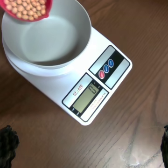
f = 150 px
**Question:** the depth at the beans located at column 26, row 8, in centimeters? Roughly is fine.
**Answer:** 20 cm

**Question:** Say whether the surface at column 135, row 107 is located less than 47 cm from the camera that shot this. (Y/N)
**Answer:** Y

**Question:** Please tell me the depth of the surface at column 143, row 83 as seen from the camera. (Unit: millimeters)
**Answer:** 301 mm

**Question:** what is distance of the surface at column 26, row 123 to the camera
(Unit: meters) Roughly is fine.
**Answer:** 0.26 m

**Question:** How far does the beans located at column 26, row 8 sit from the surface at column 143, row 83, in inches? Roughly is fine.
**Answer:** 9 in

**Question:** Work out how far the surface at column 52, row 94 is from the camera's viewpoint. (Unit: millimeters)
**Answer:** 253 mm

